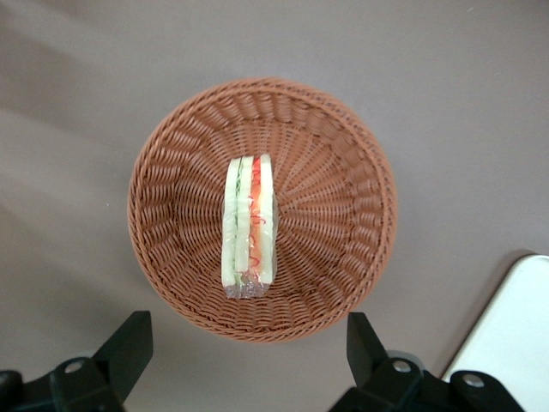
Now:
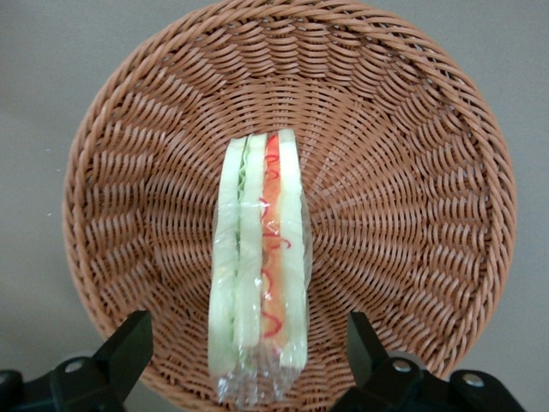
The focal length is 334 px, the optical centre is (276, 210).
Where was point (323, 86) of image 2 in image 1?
[289, 126]
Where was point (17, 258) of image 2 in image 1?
[84, 233]
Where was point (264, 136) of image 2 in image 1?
[252, 158]
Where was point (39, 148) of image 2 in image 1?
[103, 160]
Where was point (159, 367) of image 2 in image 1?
[184, 301]
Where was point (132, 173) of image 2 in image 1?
[168, 179]
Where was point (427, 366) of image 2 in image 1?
[348, 298]
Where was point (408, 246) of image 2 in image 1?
[342, 227]
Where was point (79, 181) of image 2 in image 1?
[139, 184]
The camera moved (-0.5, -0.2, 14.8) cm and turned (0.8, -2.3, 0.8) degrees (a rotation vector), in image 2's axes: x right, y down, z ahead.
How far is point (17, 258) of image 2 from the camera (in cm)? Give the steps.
Match in image 1: (84, 233)
Lens distortion: small
With the camera's turn undone = (84, 233) rotated by (-0.8, 2.3, -0.8) degrees = (102, 240)
Parallax in x = 102 - 17 = 85 px
Pixels from centre = 102 - 276 = -174 px
Depth = (focal length · move right - pixels from centre · move ahead) / parallax = (334 · (-0.5) - (-174) · 14.8) / 85 = (-167 - (-2575.2)) / 85 = 2408.2 / 85 = 28.3 cm
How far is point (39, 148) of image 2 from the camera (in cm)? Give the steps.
Match in image 1: (103, 160)
Lens distortion: small
With the camera's turn undone = (103, 160) rotated by (-0.8, 2.3, -0.8) degrees = (119, 168)
Parallax in x = 119 - 39 = 80 px
Pixels from centre = 119 - 276 = -157 px
Depth = (focal length · move right - pixels from centre · move ahead) / parallax = (334 · (-0.5) - (-157) · 14.8) / 80 = (-167 - (-2323.6)) / 80 = 2156.6 / 80 = 27.0 cm
